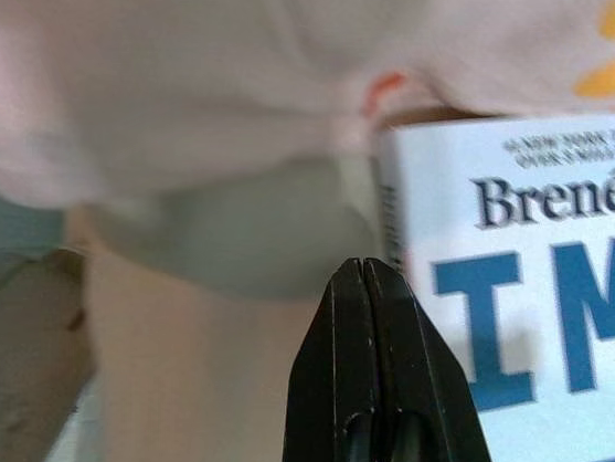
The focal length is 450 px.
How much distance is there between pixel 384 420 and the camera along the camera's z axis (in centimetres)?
6.8

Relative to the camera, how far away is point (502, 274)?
114 mm

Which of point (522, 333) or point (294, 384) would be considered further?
point (522, 333)

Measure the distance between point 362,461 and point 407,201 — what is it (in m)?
0.06

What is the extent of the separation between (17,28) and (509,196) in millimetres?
109

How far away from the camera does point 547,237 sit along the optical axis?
0.365 feet

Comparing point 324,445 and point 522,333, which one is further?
point 522,333

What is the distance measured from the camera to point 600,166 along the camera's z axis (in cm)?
11.1

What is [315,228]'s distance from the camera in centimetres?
11.4

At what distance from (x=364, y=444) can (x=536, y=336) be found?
6.8 cm

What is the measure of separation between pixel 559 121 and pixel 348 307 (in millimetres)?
70

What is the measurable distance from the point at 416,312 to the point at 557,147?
0.201ft

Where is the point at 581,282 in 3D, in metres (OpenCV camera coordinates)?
(0.073, 0.014, 0.115)

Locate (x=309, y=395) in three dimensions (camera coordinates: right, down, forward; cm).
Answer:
(0.0, 2.4, 6.6)

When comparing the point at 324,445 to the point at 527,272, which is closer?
the point at 324,445

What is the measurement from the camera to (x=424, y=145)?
0.10 m

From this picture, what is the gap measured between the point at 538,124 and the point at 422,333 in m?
0.06

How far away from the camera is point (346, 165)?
108 mm

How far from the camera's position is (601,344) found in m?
0.12

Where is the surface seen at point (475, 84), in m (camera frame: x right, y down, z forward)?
(0.035, -0.030, 0.090)

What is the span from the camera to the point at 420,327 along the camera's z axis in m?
0.08
